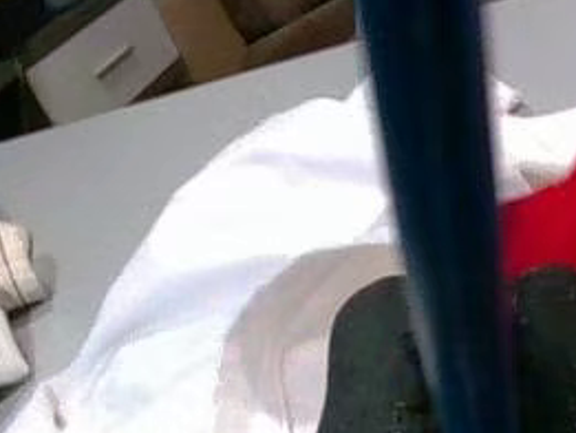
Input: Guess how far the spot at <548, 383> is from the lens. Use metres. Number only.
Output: 0.068
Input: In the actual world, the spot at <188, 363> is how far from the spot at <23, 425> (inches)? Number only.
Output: 2.4
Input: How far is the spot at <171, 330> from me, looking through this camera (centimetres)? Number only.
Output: 35.2
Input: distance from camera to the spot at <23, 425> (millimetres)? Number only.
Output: 326
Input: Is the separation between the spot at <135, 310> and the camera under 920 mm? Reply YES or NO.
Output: YES
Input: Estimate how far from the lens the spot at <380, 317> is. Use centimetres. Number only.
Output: 8.4
